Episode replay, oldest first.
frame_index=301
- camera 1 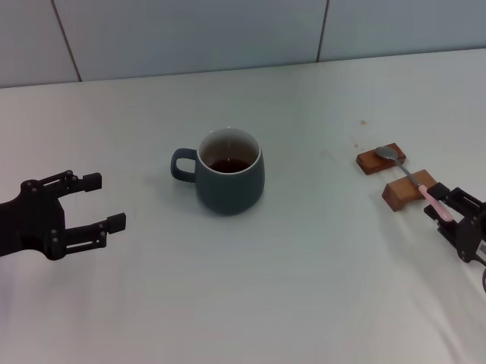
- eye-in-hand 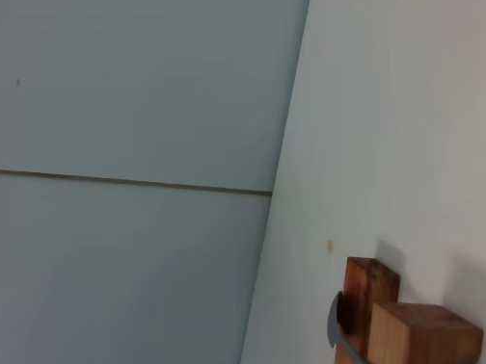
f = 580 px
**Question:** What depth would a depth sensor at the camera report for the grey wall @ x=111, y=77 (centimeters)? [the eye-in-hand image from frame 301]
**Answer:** 51.1

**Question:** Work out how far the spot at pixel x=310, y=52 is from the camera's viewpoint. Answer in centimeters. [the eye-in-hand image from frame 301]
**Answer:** 46.8

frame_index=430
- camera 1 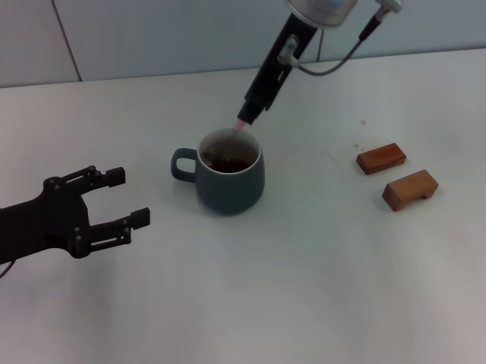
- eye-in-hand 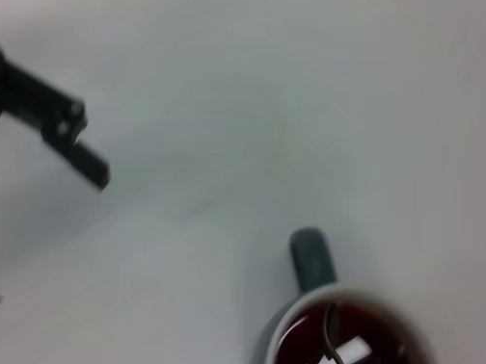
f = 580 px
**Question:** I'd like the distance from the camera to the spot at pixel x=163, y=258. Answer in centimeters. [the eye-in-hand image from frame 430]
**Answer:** 36.9

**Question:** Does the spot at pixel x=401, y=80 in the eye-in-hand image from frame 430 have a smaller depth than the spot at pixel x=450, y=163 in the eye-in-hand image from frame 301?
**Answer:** no

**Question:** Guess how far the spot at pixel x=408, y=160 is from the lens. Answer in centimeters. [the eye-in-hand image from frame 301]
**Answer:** 28.4

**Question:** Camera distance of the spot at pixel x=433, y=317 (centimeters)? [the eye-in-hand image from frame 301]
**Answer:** 22.2

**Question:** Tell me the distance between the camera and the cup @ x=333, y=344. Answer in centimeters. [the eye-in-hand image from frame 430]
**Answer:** 30.3

